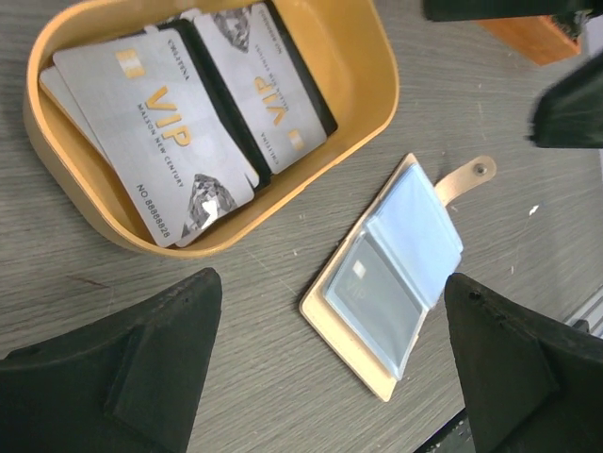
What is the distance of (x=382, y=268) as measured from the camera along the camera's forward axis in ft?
0.92

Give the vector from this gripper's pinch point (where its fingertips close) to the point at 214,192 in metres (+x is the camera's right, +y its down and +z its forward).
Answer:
(-0.052, -0.035, 0.048)

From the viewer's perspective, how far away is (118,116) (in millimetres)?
174

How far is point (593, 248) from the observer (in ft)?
1.89

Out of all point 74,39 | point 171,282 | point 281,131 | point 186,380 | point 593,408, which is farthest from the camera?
point 281,131

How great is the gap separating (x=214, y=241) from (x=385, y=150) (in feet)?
0.56

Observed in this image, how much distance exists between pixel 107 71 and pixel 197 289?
105 millimetres

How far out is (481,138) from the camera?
15.30 inches

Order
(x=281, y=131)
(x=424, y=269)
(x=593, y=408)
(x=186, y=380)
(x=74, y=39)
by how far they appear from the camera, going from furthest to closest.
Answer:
(x=424, y=269) → (x=281, y=131) → (x=74, y=39) → (x=186, y=380) → (x=593, y=408)

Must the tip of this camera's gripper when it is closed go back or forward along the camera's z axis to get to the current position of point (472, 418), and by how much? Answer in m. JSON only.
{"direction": "back", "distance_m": 0.035}

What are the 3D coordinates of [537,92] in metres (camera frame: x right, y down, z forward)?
(0.291, -0.166, 0.475)

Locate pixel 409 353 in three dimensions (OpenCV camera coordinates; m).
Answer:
(0.080, 0.093, 0.292)

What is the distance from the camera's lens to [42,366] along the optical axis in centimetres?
6.3

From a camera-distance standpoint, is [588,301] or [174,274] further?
[588,301]

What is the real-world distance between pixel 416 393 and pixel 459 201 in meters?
0.17

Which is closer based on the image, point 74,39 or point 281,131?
point 74,39

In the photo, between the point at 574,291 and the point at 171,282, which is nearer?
the point at 171,282

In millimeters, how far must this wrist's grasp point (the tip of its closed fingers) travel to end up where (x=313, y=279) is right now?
107

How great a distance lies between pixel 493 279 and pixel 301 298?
0.778 feet

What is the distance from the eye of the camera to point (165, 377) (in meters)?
0.10

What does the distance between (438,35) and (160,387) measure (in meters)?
0.36

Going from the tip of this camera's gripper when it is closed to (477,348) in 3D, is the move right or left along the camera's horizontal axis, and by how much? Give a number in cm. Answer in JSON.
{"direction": "right", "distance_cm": 3.8}

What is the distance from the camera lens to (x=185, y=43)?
0.639 ft

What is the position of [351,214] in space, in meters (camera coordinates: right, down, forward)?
(0.035, -0.008, 0.277)

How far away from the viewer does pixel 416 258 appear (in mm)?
304

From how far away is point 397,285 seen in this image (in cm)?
28.9

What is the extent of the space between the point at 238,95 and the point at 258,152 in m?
0.03
